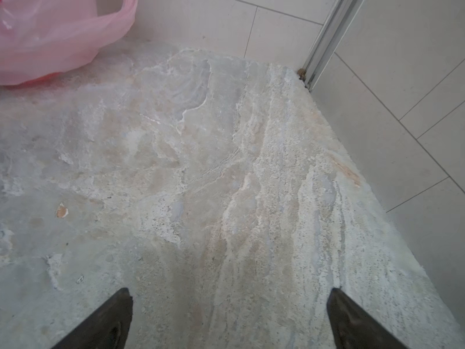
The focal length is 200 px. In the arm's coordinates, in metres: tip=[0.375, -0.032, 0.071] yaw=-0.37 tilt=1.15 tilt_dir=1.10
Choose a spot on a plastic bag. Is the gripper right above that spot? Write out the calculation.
Plastic bag: at (23, 40)
Going straight down, the gripper lands at: (207, 317)
Gap right in the picture ≈ -0.180 m
Gap up in the picture ≈ 0.183 m
Picture right, in the arm's axes = (cos(yaw), sin(yaw)) = (cos(-0.37), sin(-0.37)) = (0.932, -0.362)
Picture up, in the arm's axes = (-sin(yaw), cos(yaw)) = (0.362, 0.932)
Move = gap right * picture right + gap up * picture up = -0.180 * (0.932, -0.362) + 0.183 * (0.362, 0.932) = (-0.102, 0.236) m
New position = tip + move = (0.375, -0.032) + (-0.102, 0.236) = (0.273, 0.204) m
Length of the move = sqrt((-0.102)^2 + 0.236^2) = 0.257 m
Lined up (within 0.02 m)? 0.257 >= 0.02, so no
